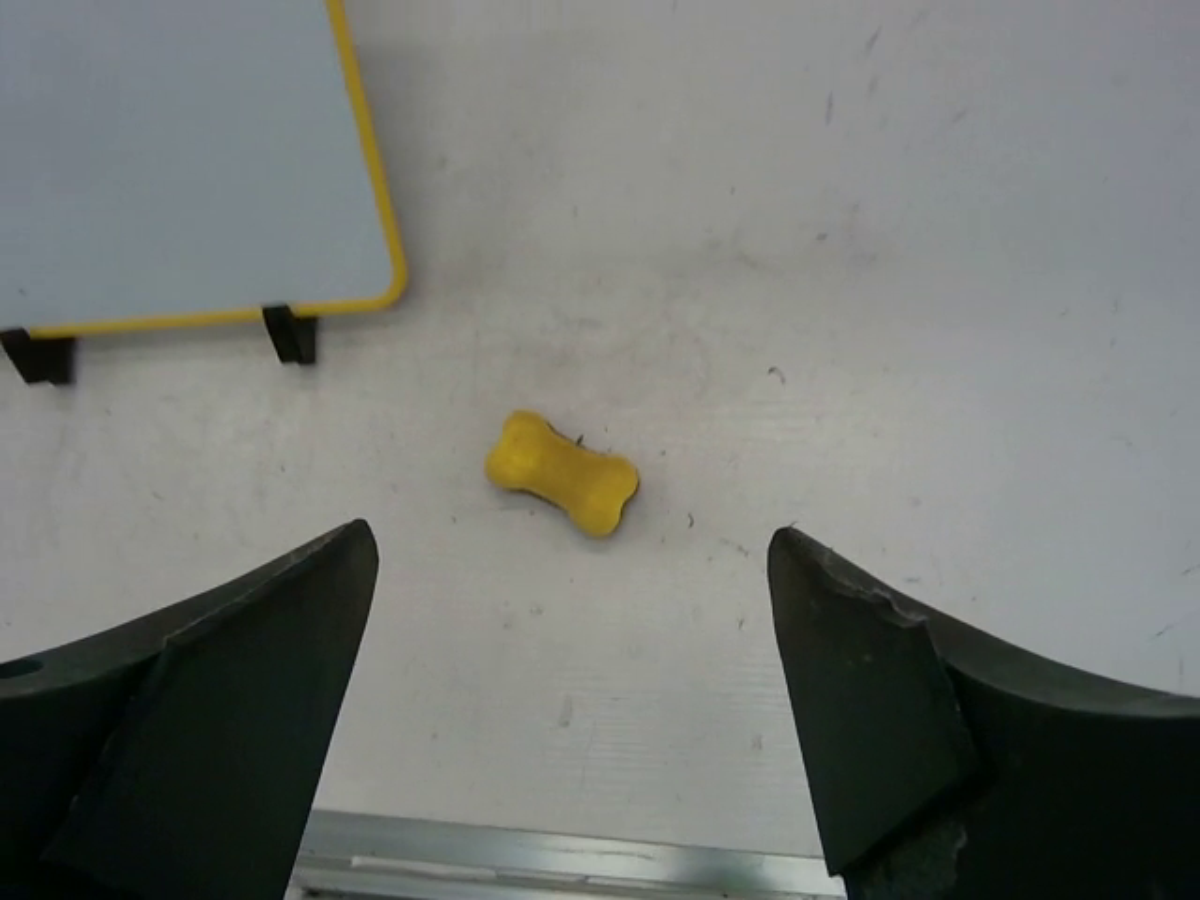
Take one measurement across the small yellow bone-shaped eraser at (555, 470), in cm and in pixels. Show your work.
Real size ≈ 6.9 cm
Opposite edges: (497, 441), (623, 505)
Size in the image = sqrt((623 - 497)^2 + (505 - 441)^2) = 141 px
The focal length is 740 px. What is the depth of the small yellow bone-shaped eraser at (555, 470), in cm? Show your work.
Depth = focal length * real size / size in the image = 740 * 6.9 / 141 = 36.2 cm
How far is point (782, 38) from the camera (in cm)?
38.6
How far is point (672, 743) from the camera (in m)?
0.353
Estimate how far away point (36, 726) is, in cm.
6.1
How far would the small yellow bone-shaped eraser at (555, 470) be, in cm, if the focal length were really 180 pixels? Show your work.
Depth = focal length * real size / size in the image = 180 * 6.9 / 141 = 8.8 cm
